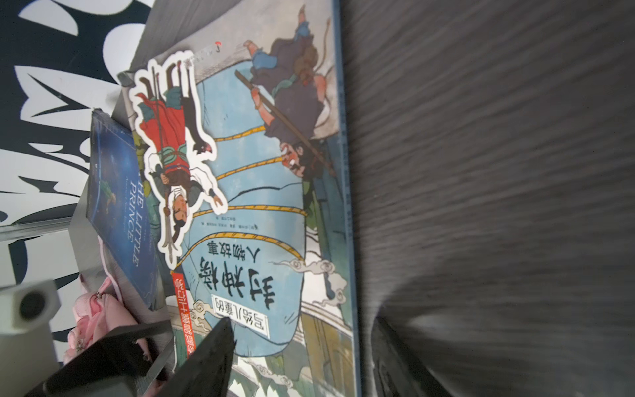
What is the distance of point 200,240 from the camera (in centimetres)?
15.8

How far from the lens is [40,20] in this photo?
0.653 ft

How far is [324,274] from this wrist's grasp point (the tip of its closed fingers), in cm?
2.3

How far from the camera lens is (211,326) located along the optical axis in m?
0.170

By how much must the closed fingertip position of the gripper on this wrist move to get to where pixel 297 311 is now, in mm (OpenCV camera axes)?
(-3, 4, 23)

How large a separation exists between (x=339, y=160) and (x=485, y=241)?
55mm

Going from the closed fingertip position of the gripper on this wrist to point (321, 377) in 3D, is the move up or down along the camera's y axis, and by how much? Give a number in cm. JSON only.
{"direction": "down", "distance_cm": 3.4}

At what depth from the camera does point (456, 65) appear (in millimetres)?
69

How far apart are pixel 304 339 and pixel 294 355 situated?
0.046ft

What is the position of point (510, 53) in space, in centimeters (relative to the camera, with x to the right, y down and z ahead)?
(5.7, -3.8, 6.1)

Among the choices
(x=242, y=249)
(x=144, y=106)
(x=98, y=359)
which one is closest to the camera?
(x=242, y=249)

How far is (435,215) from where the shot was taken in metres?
0.077

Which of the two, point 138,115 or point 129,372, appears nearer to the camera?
point 138,115

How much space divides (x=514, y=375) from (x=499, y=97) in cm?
8.0

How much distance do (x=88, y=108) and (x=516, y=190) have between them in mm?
446

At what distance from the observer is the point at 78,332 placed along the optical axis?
377 millimetres

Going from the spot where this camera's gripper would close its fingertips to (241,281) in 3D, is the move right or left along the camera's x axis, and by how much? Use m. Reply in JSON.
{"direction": "left", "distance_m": 0.038}

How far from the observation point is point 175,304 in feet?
0.610

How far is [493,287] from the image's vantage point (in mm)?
70

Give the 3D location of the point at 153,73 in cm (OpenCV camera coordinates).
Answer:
(-10.3, -8.1, 15.3)

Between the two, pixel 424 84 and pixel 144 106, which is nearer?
pixel 424 84

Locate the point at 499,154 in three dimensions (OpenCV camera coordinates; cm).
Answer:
(5.7, -1.3, 6.5)

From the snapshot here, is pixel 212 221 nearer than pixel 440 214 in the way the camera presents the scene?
No

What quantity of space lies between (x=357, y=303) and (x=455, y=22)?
0.102 m

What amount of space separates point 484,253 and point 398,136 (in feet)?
0.149

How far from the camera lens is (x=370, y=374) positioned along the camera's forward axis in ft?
0.334

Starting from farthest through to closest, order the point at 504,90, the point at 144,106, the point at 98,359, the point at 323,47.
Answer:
the point at 98,359 → the point at 144,106 → the point at 323,47 → the point at 504,90
